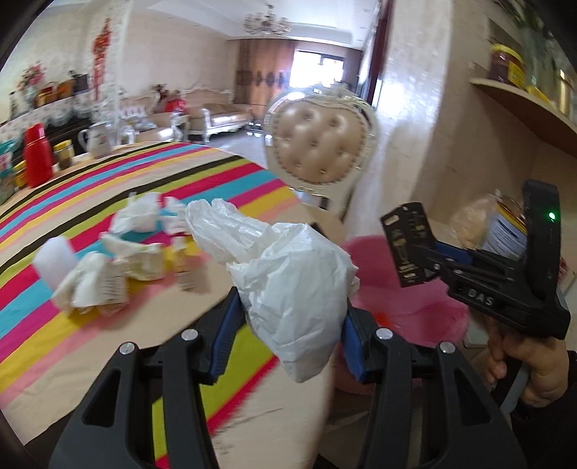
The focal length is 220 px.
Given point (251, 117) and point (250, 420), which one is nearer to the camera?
point (250, 420)

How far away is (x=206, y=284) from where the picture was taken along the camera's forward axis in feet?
0.845

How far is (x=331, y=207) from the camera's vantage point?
3.526ft

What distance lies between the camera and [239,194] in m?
0.464

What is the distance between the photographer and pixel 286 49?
3.851m

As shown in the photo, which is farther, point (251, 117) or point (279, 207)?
point (251, 117)

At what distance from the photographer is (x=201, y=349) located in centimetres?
7.0

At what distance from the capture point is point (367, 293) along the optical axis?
43.3cm

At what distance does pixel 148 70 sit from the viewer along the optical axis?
7.696 feet

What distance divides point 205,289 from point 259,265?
7.12 inches

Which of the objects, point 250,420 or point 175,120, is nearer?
point 250,420

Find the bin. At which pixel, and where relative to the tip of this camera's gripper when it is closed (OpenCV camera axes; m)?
(408, 292), offset (0.249, 0.079, 0.271)

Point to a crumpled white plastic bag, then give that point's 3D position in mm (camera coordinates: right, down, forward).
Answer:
(289, 267), at (1, 13, 96)

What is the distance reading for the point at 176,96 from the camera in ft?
9.697

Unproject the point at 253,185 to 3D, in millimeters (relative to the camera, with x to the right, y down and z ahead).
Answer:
(-81, -123, 511)

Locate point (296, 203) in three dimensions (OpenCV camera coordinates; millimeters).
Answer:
(19, -72, 466)

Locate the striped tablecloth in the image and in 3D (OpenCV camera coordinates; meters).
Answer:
(108, 202), at (-0.399, -0.078, 0.373)

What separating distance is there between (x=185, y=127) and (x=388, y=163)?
3656 millimetres

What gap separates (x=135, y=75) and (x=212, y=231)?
158.49 inches

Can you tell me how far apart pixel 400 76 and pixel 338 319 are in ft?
3.330
